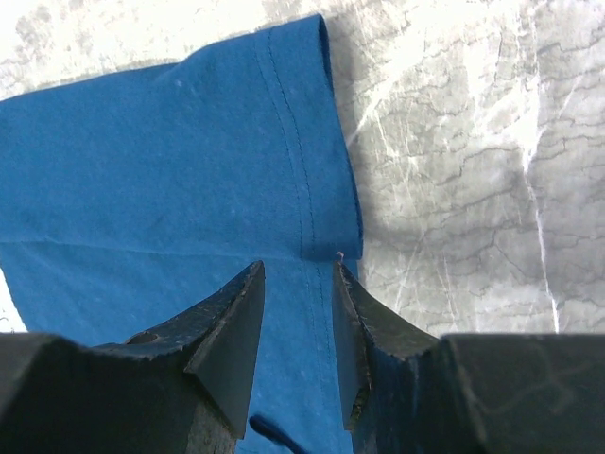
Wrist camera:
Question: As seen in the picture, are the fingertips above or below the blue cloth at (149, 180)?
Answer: below

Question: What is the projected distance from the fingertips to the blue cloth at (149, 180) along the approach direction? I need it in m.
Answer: 0.054 meters

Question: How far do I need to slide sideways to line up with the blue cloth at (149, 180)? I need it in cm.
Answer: 7.5 centimeters left

